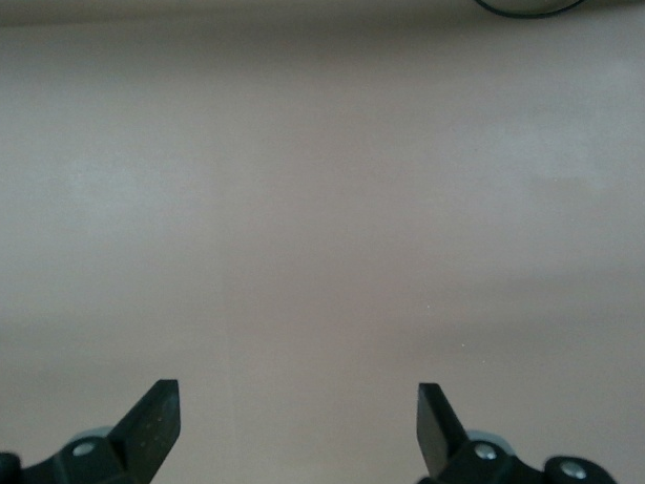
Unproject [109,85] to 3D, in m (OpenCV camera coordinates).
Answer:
(-0.300, -0.221, 0.576)

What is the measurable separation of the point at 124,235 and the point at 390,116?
0.419 metres

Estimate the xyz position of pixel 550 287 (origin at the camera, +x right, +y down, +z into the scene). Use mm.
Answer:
(341, 67, 596)

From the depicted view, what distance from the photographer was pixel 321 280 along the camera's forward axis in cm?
59.4

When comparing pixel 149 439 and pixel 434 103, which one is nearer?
pixel 149 439

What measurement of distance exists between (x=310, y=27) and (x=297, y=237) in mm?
298

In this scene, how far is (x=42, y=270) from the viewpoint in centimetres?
59.2

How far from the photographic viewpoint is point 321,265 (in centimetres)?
59.3

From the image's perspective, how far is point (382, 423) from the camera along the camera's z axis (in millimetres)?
609

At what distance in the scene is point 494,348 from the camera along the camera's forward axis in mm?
602

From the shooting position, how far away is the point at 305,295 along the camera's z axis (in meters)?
0.596

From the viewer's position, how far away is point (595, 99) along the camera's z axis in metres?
0.578

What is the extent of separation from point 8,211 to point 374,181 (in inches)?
20.75

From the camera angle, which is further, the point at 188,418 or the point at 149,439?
the point at 188,418

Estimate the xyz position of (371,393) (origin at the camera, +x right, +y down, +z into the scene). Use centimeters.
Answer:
(7.3, 22.7, 60.6)

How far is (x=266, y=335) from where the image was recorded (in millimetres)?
600

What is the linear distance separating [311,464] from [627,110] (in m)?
0.703

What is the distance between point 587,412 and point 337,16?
696 mm

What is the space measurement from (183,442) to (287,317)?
24.8 centimetres

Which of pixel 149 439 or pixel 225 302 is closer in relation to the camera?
pixel 149 439

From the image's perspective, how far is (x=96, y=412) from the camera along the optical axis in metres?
0.606
